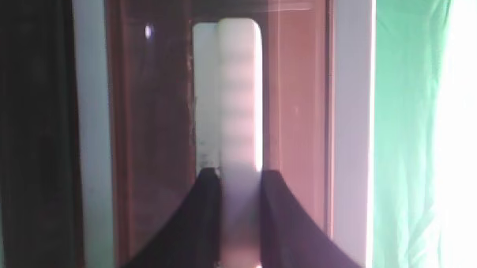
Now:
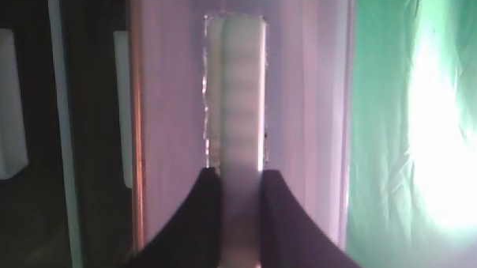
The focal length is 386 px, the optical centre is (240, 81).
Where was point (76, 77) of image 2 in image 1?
out of view
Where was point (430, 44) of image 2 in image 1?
[463, 63]
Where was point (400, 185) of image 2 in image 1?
[423, 254]
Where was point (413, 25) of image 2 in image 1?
[442, 38]
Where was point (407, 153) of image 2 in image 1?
[433, 209]
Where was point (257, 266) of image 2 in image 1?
moved
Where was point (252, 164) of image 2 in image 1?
moved
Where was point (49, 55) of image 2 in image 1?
out of view
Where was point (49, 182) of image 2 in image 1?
out of view
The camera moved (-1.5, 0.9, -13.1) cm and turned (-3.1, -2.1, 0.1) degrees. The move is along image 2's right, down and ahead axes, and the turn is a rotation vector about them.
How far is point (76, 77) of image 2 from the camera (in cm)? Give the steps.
Same point in image 1: out of view, so can't triangulate
Depth ≈ 26.0 cm
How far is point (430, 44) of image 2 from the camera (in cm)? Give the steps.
Same point in image 1: (463, 63)
Lens distortion: small
Corrected for the turn = (463, 63) rotated by (3.1, 2.1, -0.1) degrees = (483, 41)
Parallax in x = 483 - 430 = 53 px
Pixels from centre = 483 - 240 = 243 px
Depth = (focal length · move right - pixels from centre · move ahead) / parallax = (386 · (-1.5) - 243 · (-13.1)) / 53 = (-579 - (-3183.3)) / 53 = 2604.3 / 53 = 49.1 cm
